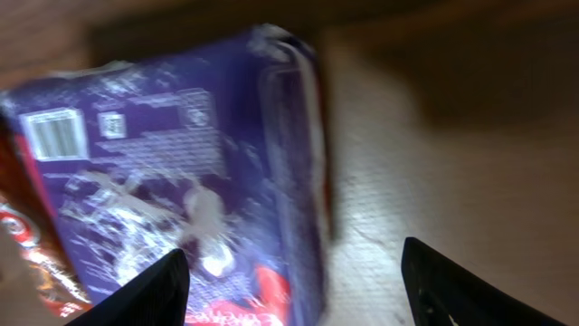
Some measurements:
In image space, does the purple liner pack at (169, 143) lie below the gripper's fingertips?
No.
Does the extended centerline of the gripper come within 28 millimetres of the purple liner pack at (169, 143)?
No.
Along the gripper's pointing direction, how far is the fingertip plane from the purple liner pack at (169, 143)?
1.5 inches.
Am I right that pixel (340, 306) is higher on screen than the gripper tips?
No.
